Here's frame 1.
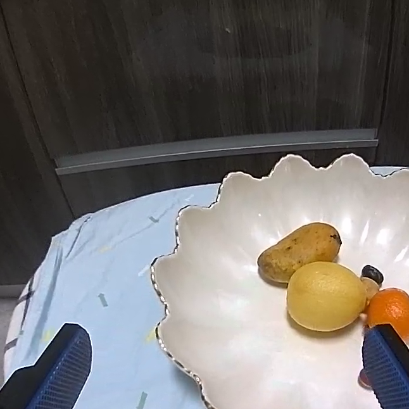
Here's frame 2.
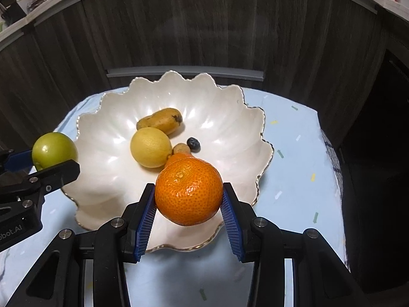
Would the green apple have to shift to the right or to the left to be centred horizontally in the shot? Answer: right
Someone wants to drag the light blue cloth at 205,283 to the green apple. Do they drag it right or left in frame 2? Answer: left
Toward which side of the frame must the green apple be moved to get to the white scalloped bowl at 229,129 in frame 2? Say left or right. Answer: right
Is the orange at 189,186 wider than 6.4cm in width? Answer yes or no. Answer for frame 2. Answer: no
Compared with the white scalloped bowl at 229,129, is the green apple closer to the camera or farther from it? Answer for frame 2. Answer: closer
